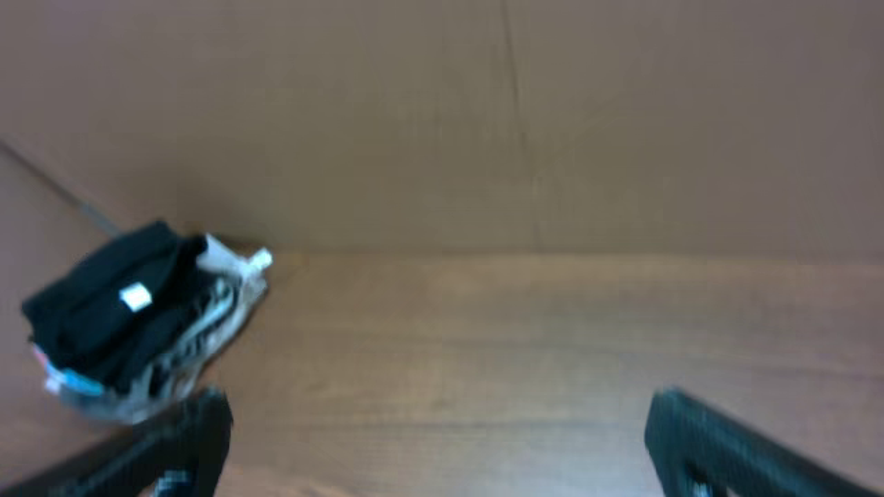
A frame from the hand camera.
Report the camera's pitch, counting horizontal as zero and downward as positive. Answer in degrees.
43 deg.
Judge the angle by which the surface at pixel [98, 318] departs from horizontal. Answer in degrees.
12 deg.
